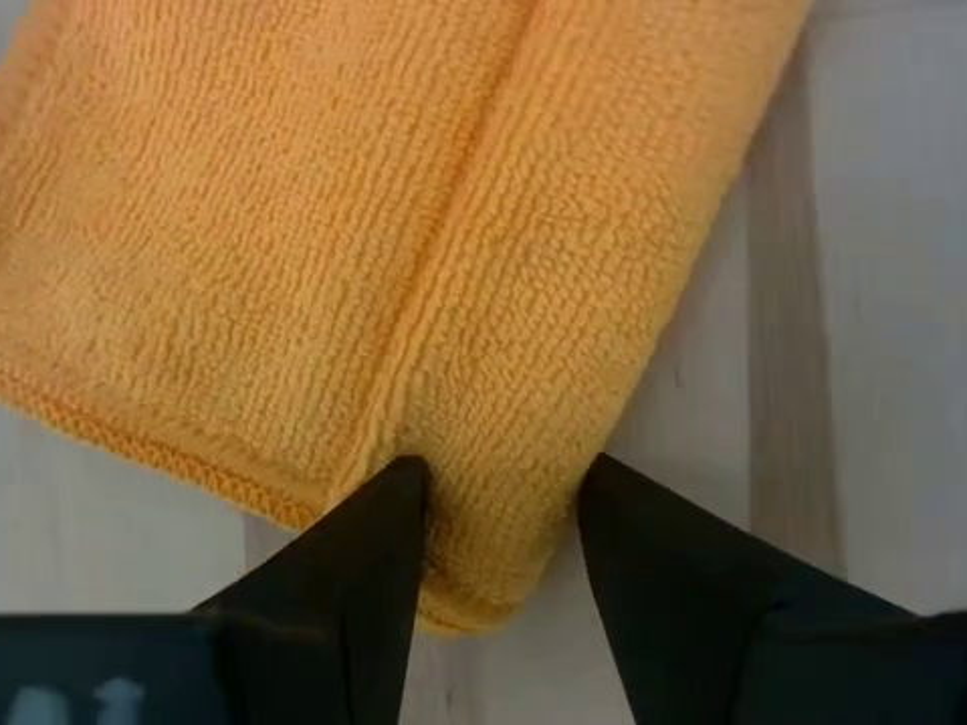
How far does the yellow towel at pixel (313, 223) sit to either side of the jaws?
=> 3.1 centimeters to the left.
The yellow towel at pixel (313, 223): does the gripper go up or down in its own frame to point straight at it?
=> Up.
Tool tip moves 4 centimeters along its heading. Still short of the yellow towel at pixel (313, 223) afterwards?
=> No.
